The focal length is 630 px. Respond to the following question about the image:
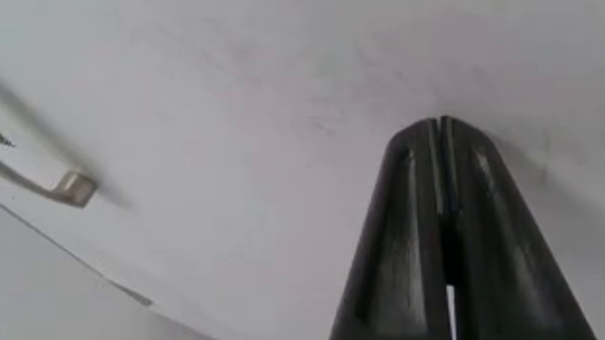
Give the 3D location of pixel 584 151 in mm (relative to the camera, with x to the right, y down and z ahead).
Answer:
(57, -4, 122)

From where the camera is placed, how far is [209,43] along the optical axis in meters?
0.159

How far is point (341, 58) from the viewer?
0.137 meters

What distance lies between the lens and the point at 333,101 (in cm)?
15.4

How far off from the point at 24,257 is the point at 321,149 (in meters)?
0.991

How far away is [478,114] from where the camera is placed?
0.417 feet

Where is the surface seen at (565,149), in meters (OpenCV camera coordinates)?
(0.054, -0.004, 0.125)

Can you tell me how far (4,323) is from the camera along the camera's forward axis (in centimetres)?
102.2

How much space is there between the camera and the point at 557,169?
131mm

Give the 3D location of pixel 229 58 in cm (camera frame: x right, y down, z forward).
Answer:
(-1.7, -2.7, 16.1)

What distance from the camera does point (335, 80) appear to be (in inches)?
5.71

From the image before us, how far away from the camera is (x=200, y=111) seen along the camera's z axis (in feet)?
0.650

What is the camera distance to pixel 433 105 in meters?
0.133
